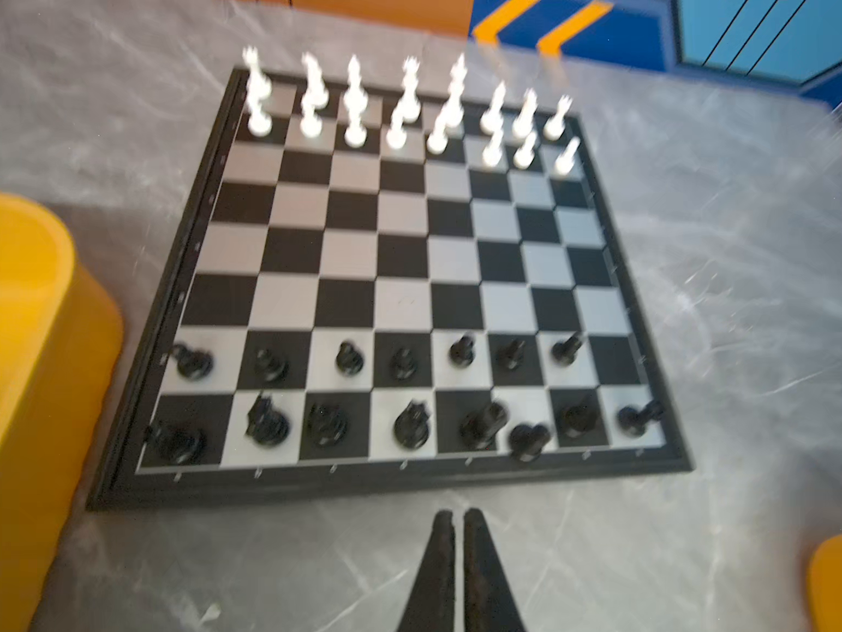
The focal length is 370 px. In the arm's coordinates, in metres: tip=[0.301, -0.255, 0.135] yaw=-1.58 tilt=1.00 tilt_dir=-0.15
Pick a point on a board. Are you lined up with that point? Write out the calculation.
Board: pixel (384, 249)
Going straight down, the gripper lands at: (408, 540)
Offset right in the picture ≈ -0.030 m
Offset up in the picture ≈ 0.165 m
Picture right, in the arm's axes = (cos(yaw), sin(yaw)) = (cos(-1.58), sin(-1.58)) = (-0.009, -1.000)
Picture up, in the arm's axes = (-sin(yaw), cos(yaw)) = (1.000, -0.009)
Move = offset right × picture right + offset up × picture up = -0.030 × (-0.009, -1.000) + 0.165 × (1.000, -0.009) = (0.165, 0.029) m
New position = tip + move = (0.301, -0.255) + (0.165, 0.029) = (0.466, -0.226) m
Distance to move = √(0.165² + 0.029²) = 0.168 m
Lined up (within 0.02 m)? 0.168 ≥ 0.02, so no
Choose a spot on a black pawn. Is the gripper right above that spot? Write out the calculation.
Black pawn: pixel (195, 360)
Going straight down, the gripper lands at: (408, 540)
Offset right in the picture ≈ -0.120 m
Offset up in the picture ≈ 0.078 m
Picture right, in the arm's axes = (cos(yaw), sin(yaw)) = (cos(-1.58), sin(-1.58)) = (-0.009, -1.000)
Picture up, in the arm's axes = (-sin(yaw), cos(yaw)) = (1.000, -0.009)
Move = offset right × picture right + offset up × picture up = -0.120 × (-0.009, -1.000) + 0.078 × (1.000, -0.009) = (0.079, 0.119) m
New position = tip + move = (0.301, -0.255) + (0.079, 0.119) = (0.380, -0.136) m
Distance to move = √(0.079² + 0.119²) = 0.143 m
Lined up (within 0.02 m)? 0.143 ≥ 0.02, so no
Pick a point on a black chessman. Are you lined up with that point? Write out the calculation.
Black chessman: pixel (268, 424)
Going straight down, the gripper lands at: (408, 540)
Offset right in the picture ≈ -0.074 m
Offset up in the picture ≈ 0.046 m
Picture right, in the arm's axes = (cos(yaw), sin(yaw)) = (cos(-1.58), sin(-1.58)) = (-0.009, -1.000)
Picture up, in the arm's axes = (-sin(yaw), cos(yaw)) = (1.000, -0.009)
Move = offset right × picture right + offset up × picture up = -0.074 × (-0.009, -1.000) + 0.046 × (1.000, -0.009) = (0.047, 0.074) m
New position = tip + move = (0.301, -0.255) + (0.047, 0.074) = (0.348, -0.181) m
Distance to move = √(0.047² + 0.074²) = 0.088 m
Lined up (within 0.02 m)? 0.088 ≥ 0.02, so no
